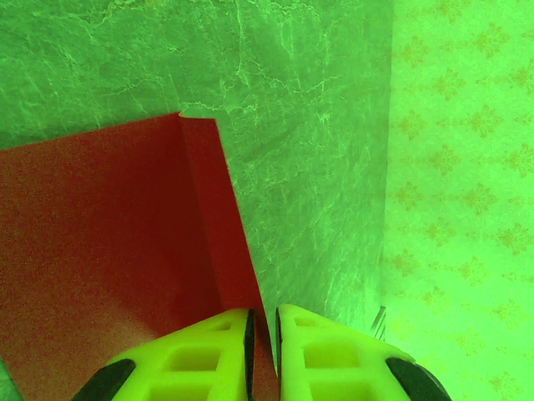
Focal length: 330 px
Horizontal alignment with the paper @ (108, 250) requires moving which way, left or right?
Left

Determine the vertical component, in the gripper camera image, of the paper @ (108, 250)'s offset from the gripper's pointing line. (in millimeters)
Up by 6mm

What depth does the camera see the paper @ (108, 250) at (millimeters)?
About 115mm

